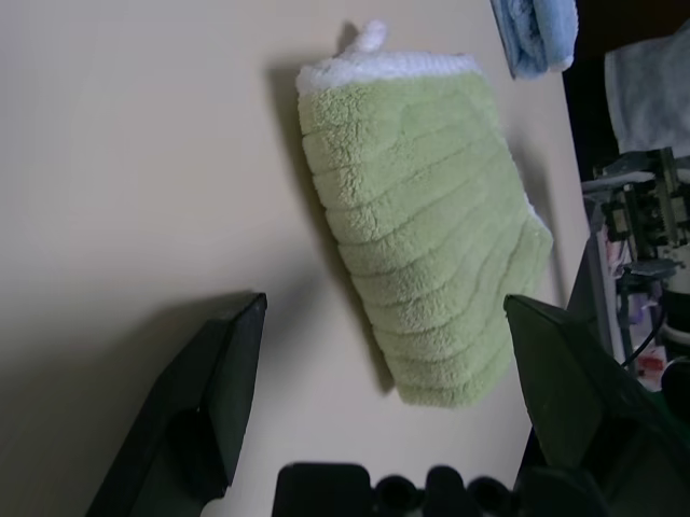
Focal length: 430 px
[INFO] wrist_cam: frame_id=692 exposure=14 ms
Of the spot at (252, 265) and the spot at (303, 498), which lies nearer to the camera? the spot at (303, 498)
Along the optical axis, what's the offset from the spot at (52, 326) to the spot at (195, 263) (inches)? about 1.1 in
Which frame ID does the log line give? Frame ID 692
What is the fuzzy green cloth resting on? The green cloth is lying on a pale, smooth tabletop.
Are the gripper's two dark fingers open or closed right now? The gripper's fingers are open, with a wide gap between them.
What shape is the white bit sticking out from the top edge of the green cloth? A small, rounded loop or nub
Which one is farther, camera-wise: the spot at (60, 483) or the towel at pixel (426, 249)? the towel at pixel (426, 249)
